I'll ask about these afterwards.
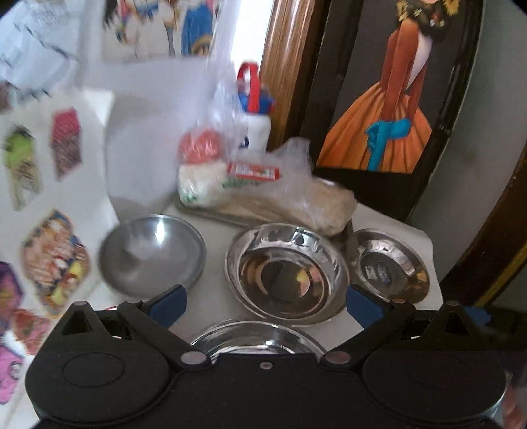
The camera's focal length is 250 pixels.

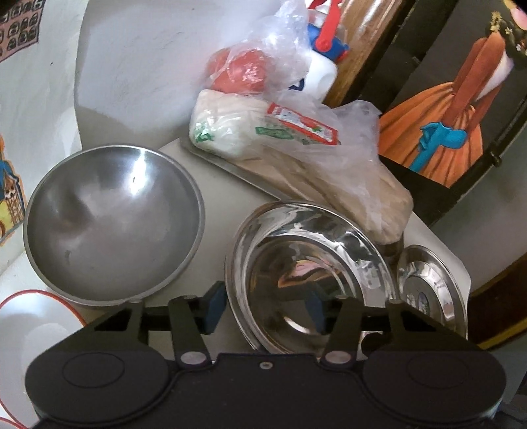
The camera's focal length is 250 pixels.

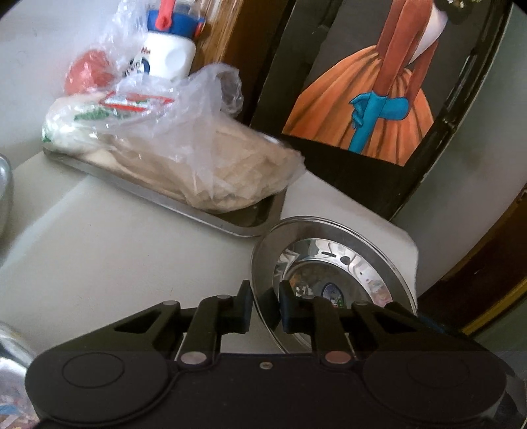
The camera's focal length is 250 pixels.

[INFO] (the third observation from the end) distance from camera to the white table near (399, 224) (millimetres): 488
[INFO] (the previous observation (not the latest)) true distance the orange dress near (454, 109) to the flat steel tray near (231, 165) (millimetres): 799
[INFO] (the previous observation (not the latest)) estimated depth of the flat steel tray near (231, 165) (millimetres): 261
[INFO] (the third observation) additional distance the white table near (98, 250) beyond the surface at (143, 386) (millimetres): 122
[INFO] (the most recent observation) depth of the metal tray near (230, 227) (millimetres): 218
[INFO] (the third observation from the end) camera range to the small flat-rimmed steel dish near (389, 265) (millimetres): 389
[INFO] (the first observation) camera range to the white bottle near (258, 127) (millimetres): 425
